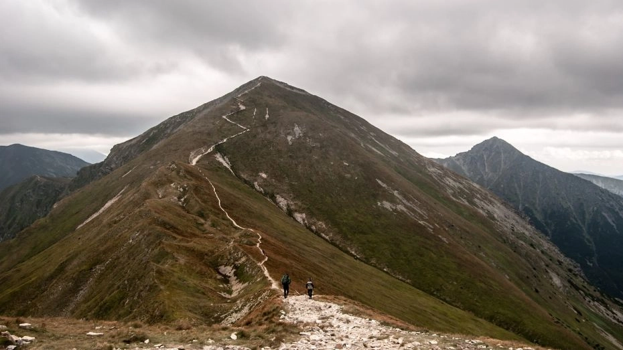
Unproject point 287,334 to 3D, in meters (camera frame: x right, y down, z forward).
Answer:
(-1.81, 11.79, 26.84)

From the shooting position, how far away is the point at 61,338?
79.6 feet

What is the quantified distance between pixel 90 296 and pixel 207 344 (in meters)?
49.7

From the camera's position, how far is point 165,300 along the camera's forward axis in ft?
140

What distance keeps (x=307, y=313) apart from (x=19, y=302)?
254 feet

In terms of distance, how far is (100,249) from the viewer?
2960 inches

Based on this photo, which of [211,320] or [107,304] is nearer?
[211,320]

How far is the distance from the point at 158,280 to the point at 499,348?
4080 cm

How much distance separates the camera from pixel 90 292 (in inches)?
2490

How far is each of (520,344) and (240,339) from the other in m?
21.8

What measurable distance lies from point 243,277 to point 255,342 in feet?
93.9

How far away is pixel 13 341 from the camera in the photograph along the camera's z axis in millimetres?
21484

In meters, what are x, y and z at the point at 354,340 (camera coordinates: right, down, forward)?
(3.09, 11.89, 25.98)

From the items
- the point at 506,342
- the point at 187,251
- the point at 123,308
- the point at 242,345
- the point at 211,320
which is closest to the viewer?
the point at 242,345

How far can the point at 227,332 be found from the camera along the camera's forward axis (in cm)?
2739

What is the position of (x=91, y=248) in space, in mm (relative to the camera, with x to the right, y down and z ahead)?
(-47842, 16020, 78938)

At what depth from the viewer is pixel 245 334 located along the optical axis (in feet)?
87.7

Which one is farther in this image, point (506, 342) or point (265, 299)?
point (265, 299)

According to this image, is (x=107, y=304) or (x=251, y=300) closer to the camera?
(x=251, y=300)

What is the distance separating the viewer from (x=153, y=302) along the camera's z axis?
43719mm

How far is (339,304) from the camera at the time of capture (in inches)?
1433

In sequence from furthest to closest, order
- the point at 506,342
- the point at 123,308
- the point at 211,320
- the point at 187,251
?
the point at 187,251, the point at 123,308, the point at 211,320, the point at 506,342

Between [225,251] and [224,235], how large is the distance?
12.7 meters
